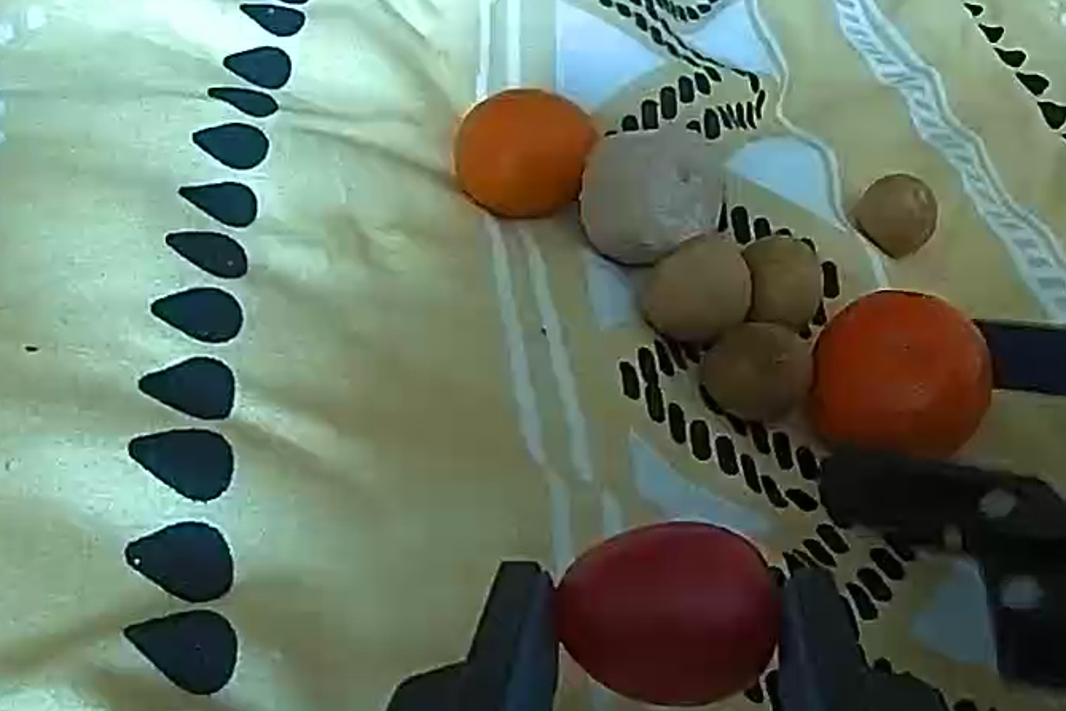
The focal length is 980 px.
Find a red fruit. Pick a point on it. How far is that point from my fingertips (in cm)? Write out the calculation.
Where the fingertips would meet: at (675, 605), depth ≈ 13.1 cm
Red fruit: at (671, 612), depth ≈ 10.9 cm
Ahead = object depth - fingertip depth = 10.9 - 13.1 = -2.2 cm
Right of the fingertips ≈ 0.0 cm
Down from the fingertips ≈ -0.5 cm
Distance = √(ahead² + right² + down²) = √((-2.2)² + 0.0² + (-0.5)²) = 2.3 cm
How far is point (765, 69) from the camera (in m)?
0.310
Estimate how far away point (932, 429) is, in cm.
21.7
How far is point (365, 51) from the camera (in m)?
0.252
